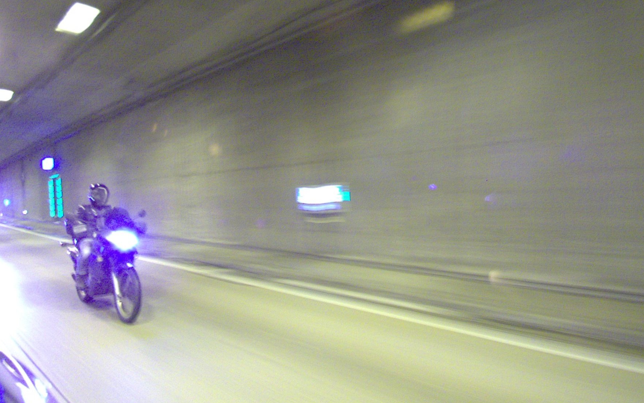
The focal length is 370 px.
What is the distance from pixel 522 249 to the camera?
5.33m

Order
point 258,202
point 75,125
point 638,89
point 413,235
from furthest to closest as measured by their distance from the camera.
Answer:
1. point 75,125
2. point 258,202
3. point 413,235
4. point 638,89

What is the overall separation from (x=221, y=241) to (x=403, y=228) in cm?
549

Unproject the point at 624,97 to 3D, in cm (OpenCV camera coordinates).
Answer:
(366, -122, 447)

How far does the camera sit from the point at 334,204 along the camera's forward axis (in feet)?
24.3

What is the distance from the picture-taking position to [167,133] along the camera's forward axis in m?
11.7

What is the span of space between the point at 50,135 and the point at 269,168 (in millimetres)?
17742

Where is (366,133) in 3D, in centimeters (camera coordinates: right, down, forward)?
(83, -123, 686)

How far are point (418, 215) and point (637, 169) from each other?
2.86 meters

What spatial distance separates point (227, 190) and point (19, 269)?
16.1 ft

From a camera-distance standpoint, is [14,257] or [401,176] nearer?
[401,176]

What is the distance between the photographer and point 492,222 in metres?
5.50

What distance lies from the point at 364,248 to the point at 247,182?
3736mm

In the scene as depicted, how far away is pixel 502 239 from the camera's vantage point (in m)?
5.44

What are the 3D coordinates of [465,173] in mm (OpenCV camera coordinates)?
(2244, -421, 5740)

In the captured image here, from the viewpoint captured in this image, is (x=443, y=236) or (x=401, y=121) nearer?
(x=443, y=236)

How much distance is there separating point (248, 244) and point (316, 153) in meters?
3.16

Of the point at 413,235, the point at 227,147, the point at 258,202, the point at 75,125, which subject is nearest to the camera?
the point at 413,235

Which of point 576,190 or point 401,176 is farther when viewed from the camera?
point 401,176

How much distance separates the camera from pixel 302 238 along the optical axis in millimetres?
8103

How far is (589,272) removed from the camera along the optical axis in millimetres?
4782

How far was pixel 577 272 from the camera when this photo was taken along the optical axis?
191 inches

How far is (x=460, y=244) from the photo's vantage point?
19.3ft
